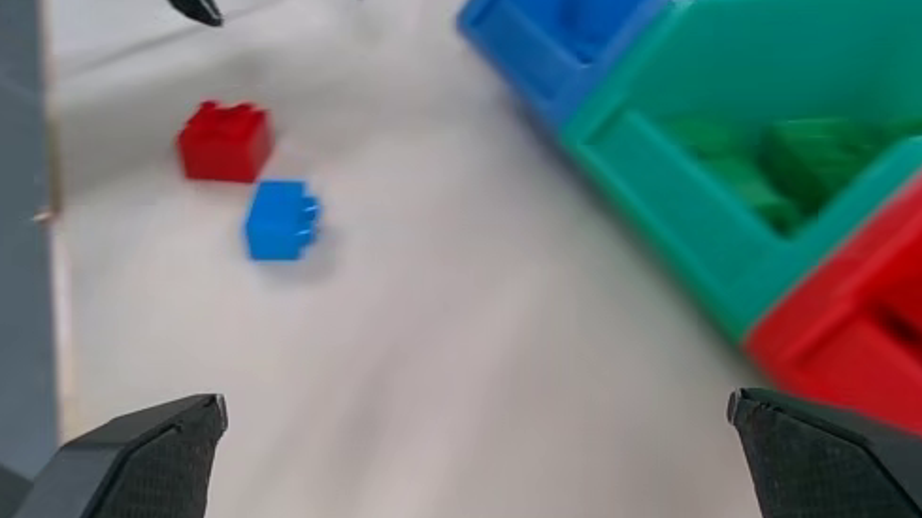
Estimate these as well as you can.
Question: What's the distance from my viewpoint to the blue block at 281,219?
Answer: 265 millimetres, roughly.

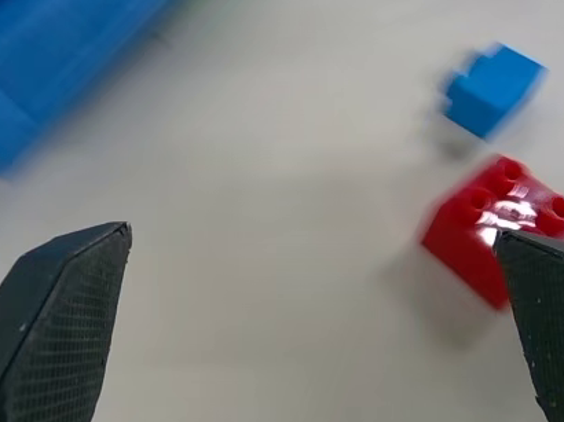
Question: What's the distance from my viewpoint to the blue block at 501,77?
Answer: 190 millimetres, roughly.

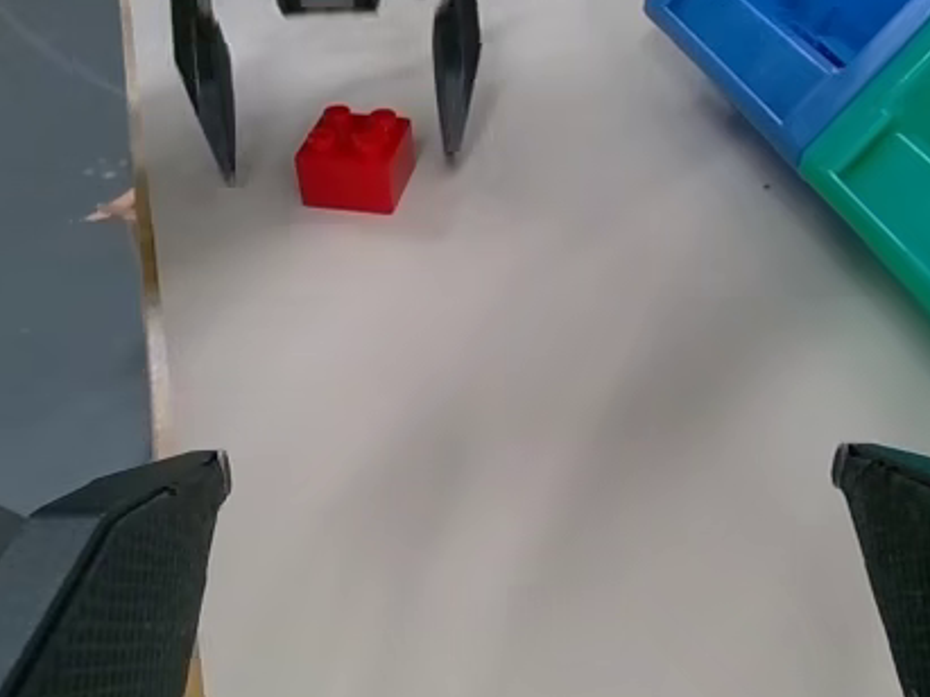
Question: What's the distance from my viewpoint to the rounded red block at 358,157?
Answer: 280 millimetres, roughly.

